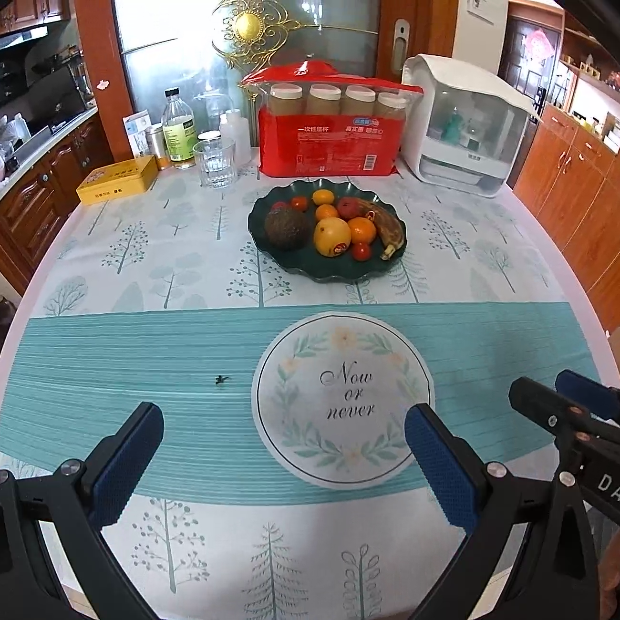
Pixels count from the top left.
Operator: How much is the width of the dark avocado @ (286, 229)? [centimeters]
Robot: 6.7
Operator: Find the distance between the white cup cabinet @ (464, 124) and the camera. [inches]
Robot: 16.4
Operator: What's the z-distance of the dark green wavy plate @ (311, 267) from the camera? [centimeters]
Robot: 38.9
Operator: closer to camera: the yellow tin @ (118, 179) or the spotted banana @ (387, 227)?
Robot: spotted banana
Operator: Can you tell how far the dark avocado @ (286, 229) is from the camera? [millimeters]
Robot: 369
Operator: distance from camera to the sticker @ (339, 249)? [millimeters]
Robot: 380
